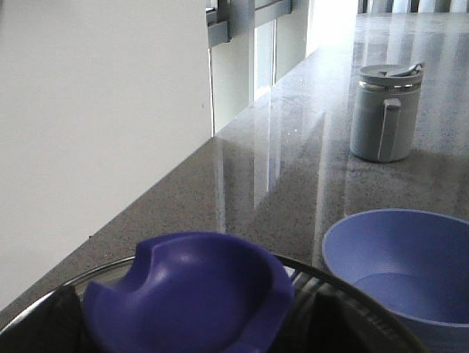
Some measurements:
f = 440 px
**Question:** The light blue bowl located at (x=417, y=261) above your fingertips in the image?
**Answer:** yes

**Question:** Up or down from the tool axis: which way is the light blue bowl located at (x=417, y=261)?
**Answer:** down

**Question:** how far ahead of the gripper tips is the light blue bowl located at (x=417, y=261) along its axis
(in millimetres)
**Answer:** 259

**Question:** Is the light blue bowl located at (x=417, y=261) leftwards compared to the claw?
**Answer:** no

